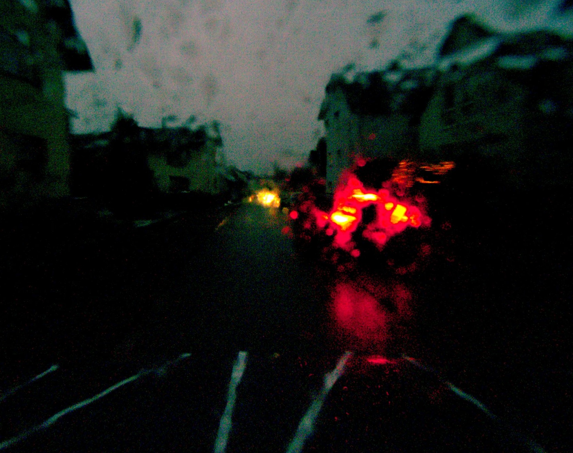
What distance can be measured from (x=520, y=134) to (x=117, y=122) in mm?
17321

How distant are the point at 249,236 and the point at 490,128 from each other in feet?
36.1

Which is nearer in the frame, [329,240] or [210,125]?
[329,240]

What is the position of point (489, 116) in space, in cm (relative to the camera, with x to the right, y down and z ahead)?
(834, -460, 1381)

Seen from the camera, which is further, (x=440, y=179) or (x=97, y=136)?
(x=97, y=136)

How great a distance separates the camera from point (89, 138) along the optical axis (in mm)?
33678

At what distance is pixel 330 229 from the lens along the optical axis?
23.6ft

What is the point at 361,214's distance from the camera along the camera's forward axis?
23.1 ft

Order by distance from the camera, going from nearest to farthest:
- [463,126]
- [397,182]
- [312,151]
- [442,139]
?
[397,182] → [463,126] → [442,139] → [312,151]

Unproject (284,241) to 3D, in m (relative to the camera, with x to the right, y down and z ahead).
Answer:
(-0.10, 0.47, 10.31)

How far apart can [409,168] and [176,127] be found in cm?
2892

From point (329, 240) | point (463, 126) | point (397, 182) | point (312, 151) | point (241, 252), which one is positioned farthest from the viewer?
point (312, 151)

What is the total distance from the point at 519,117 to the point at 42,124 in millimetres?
16726

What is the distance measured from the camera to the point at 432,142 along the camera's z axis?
18.4 metres

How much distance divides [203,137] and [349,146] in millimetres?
14711

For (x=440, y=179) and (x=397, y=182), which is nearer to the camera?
(x=440, y=179)

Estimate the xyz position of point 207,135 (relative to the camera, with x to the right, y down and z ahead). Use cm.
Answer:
(-809, -930, 3060)

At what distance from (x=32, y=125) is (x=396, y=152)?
1935 centimetres

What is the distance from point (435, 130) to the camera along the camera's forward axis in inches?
710

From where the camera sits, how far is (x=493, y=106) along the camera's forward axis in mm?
13572

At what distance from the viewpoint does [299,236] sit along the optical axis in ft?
33.6

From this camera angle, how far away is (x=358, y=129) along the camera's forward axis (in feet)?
67.1

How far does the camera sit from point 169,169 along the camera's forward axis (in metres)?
29.4
